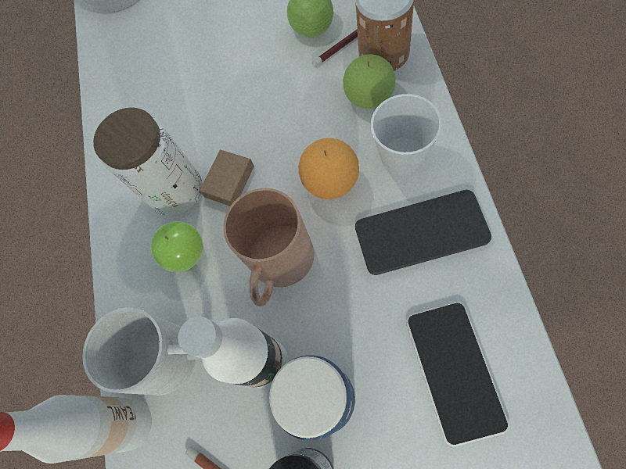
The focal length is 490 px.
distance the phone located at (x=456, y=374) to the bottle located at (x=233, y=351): 27.1 cm
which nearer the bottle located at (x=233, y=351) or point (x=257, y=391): the bottle located at (x=233, y=351)
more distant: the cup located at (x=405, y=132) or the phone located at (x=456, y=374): the cup
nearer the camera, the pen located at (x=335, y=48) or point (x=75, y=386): the pen located at (x=335, y=48)
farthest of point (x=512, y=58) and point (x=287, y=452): point (x=512, y=58)
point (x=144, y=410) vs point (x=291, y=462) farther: point (x=144, y=410)
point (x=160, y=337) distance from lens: 51.2 cm
